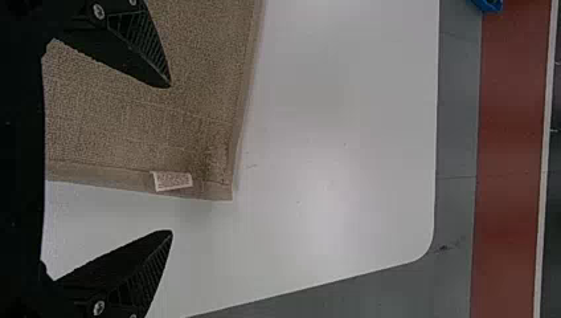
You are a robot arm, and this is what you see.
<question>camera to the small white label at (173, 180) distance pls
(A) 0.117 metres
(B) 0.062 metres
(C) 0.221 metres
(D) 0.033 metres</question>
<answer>(C) 0.221 metres</answer>
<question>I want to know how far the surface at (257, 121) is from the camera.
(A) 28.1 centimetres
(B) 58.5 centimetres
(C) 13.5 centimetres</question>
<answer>(A) 28.1 centimetres</answer>
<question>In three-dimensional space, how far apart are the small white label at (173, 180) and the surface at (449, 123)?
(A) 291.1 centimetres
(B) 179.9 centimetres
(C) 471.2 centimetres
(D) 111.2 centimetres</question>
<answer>(B) 179.9 centimetres</answer>
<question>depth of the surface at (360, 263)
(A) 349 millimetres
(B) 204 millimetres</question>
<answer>(A) 349 millimetres</answer>
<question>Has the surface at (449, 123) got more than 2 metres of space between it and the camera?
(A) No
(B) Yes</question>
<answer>(A) No</answer>
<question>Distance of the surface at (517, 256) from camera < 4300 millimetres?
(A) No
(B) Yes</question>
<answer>(B) Yes</answer>
